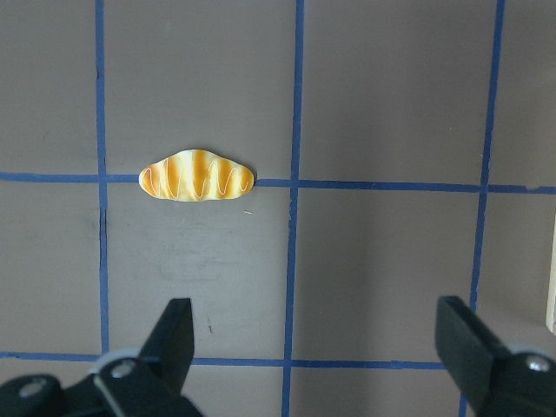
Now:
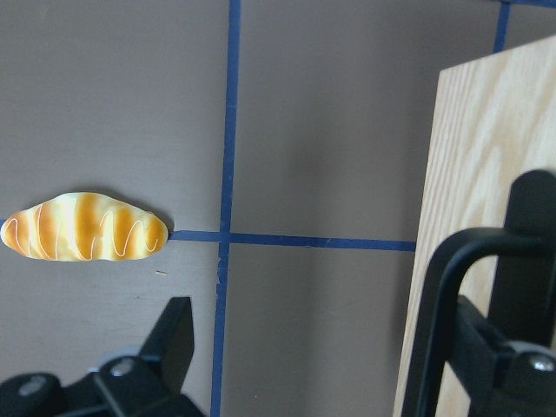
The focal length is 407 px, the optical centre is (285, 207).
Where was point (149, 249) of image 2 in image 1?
[242, 189]
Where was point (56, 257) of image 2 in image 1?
[177, 195]
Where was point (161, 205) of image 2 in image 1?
[248, 160]
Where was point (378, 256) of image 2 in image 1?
[413, 196]
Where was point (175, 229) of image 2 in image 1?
[258, 178]
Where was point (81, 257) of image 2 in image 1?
[195, 195]
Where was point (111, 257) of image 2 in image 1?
[216, 195]
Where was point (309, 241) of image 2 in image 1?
[359, 184]
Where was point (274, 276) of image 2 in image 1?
[333, 213]
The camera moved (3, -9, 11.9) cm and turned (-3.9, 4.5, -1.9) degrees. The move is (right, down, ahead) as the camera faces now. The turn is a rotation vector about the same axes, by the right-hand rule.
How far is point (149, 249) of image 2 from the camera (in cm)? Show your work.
Match in image 1: (242, 189)
Lens distortion: small
Corrected for the turn = (242, 189) rotated by (3.9, -4.5, 1.9) degrees = (210, 159)
Disparity in y = 159 − 249 = -90 px
Pixels from centre = 159 − 207 = -48 px
Depth = (focal length × move down − pixels from centre × move ahead) / disparity = (407 × (-9) − (-48) × 11.9) / (-90) = (-3663 − (-571.2)) / (-90) = -3091.8 / (-90) = 34.4 cm
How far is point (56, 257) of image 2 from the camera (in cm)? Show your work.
Match in image 1: (177, 195)
Lens distortion: small
Corrected for the turn = (177, 195) rotated by (3.9, -4.5, 1.9) degrees = (142, 162)
Disparity in y = 162 − 257 = -95 px
Pixels from centre = 162 − 207 = -45 px
Depth = (focal length × move down − pixels from centre × move ahead) / disparity = (407 × (-9) − (-45) × 11.9) / (-95) = (-3663 − (-535.5)) / (-95) = -3127.5 / (-95) = 32.9 cm
